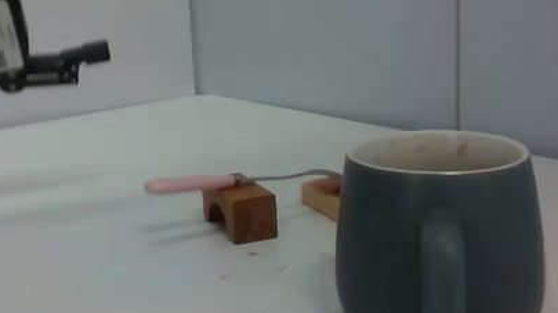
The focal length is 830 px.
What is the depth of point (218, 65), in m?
1.029
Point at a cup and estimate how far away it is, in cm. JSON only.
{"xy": [438, 233], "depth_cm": 32.7}
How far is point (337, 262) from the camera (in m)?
0.386
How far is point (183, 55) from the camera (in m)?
1.054
